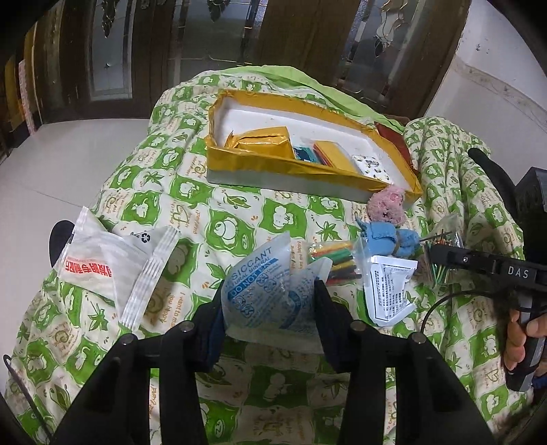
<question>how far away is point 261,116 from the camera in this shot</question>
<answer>Maybe 0.312 m.</answer>
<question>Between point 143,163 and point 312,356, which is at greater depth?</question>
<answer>That would be point 143,163.</answer>
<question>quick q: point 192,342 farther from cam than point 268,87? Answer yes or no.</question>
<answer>no</answer>
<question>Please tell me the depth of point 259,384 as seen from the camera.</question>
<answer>Close to 0.111 m.</answer>
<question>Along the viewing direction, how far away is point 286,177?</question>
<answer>0.206 m, roughly.</answer>
